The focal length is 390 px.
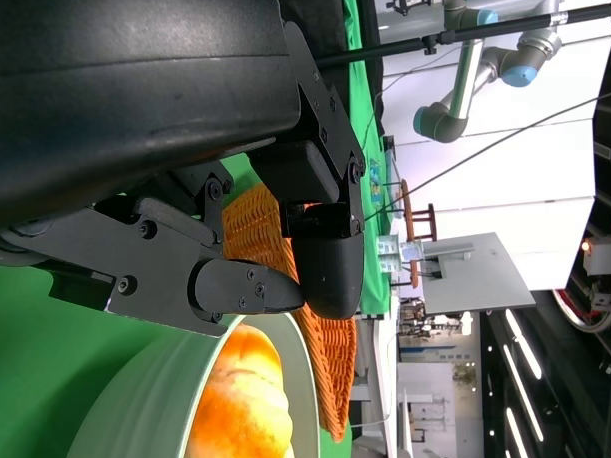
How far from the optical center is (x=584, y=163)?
186.8 centimetres

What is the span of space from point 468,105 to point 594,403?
4953 mm

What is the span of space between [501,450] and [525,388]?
952 mm

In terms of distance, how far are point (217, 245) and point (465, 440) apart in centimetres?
641.6

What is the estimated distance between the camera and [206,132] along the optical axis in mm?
71

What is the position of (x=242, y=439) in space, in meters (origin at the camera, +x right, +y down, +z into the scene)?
(-0.024, 0.081, 0.149)

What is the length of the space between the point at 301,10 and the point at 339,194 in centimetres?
82.6

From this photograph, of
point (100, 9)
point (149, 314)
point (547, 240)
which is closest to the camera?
point (100, 9)

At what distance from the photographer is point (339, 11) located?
811 mm

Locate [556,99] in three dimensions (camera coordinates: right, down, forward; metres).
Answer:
(1.173, -0.606, 1.794)

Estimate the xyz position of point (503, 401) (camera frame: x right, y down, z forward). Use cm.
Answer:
(268.6, 234.2, 520.0)

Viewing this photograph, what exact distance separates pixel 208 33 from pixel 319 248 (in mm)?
74

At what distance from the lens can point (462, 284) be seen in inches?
56.29

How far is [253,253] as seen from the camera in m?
0.35

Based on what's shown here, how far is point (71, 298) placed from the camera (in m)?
0.09

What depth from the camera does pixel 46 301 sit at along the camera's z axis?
19.9cm

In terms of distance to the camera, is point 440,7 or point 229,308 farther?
point 440,7

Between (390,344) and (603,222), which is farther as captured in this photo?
(603,222)

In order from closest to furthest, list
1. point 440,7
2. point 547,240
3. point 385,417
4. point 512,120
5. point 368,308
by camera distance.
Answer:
point 368,308 → point 385,417 → point 440,7 → point 512,120 → point 547,240

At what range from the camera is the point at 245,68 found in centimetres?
7.9

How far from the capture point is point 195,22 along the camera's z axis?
0.07 m

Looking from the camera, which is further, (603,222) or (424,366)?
(424,366)

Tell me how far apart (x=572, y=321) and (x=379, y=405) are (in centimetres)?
493.0
